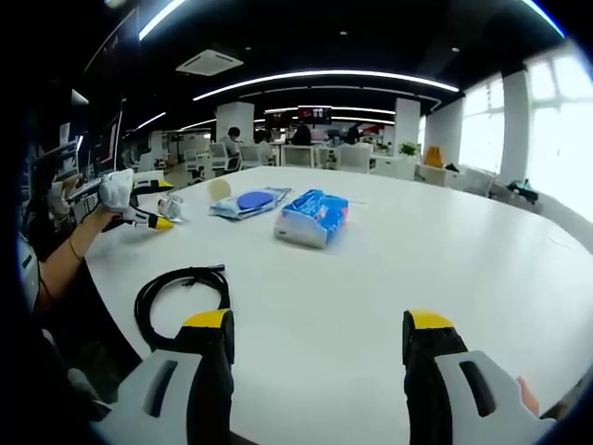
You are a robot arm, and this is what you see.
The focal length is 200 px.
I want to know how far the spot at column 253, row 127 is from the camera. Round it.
Approx. 16 feet

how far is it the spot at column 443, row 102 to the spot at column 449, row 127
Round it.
Approx. 3 feet

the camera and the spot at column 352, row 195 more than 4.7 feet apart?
Nope

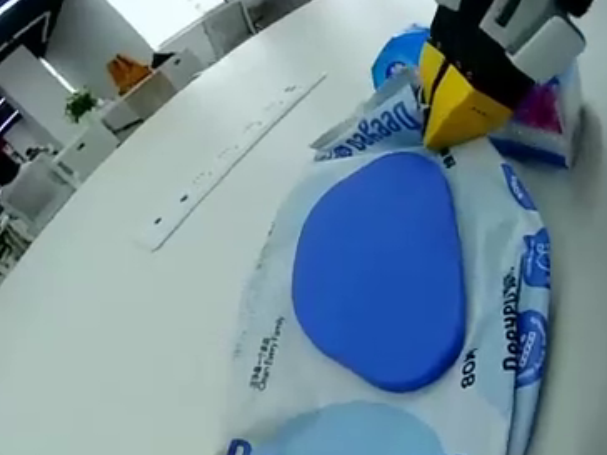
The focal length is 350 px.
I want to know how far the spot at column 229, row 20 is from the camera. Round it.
Approx. 8 feet

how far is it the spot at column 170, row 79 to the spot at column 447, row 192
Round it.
Approx. 11 feet

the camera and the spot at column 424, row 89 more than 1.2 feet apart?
Nope

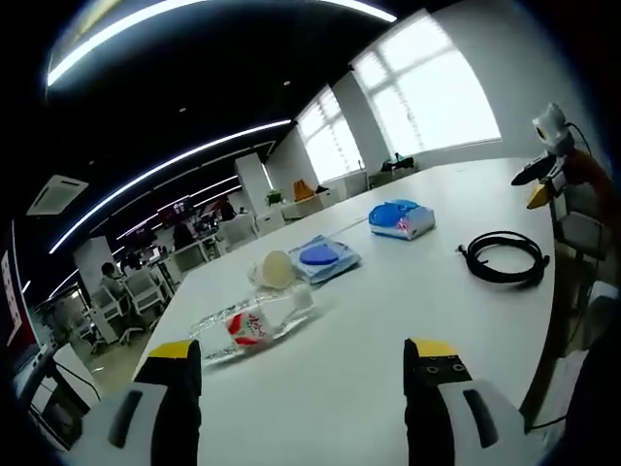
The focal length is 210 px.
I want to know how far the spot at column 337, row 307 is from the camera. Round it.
Approx. 1 foot

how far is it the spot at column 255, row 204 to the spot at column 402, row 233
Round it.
Approx. 17 feet

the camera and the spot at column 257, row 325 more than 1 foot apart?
Nope

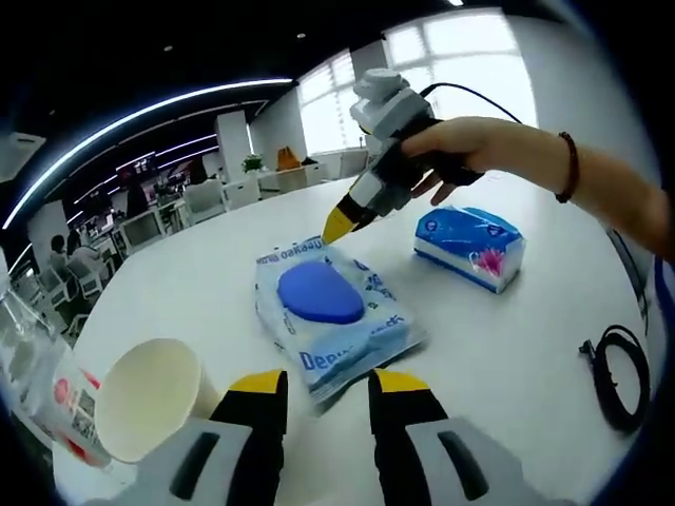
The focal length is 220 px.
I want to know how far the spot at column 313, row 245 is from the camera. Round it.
Approx. 1 foot

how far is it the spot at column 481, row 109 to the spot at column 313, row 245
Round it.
Approx. 8 feet

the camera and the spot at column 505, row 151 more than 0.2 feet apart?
Yep

